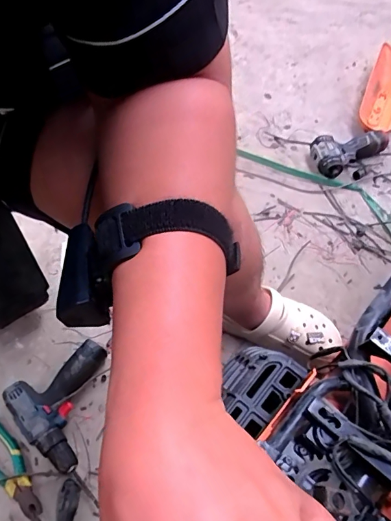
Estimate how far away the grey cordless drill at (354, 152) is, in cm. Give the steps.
Endpoints: (309, 150), (388, 143)
Actual size: about 19.0 cm
Size in the image = sqrt((388 - 309)^2 + (150 - 143)^2) = 79 px
Focal length: about 410 px
Depth = focal length * actual size / size in the image = 410 * 19.0 / 79 = 98.6 cm
